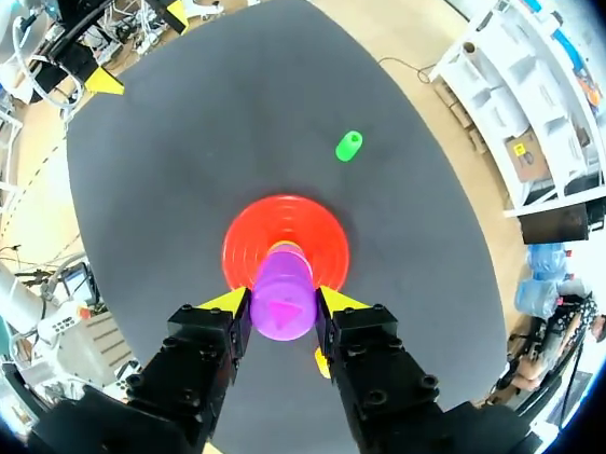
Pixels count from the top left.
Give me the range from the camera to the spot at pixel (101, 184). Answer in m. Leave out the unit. 0.292
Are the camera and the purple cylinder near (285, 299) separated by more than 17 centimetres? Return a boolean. False
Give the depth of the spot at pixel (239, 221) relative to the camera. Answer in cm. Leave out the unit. 29.2
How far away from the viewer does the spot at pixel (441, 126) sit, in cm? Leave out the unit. 114.3
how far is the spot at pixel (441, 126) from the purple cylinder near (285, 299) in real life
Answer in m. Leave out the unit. 1.524
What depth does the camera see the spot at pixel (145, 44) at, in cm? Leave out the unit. 99.0
